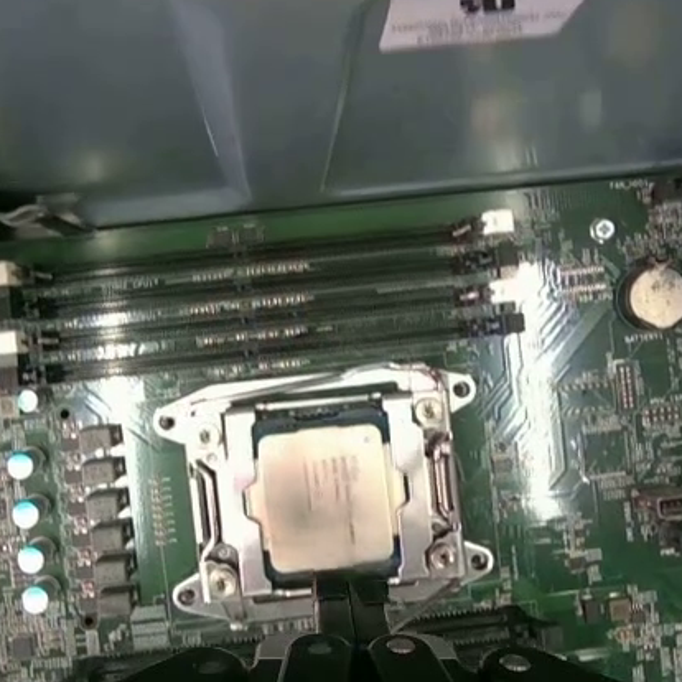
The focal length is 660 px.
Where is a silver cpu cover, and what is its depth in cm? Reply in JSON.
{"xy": [323, 471], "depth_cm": 20.1}
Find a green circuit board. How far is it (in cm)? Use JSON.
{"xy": [595, 409], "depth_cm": 21.2}
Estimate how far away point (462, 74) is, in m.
0.122
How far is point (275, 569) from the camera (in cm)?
20.4
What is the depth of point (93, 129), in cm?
13.5
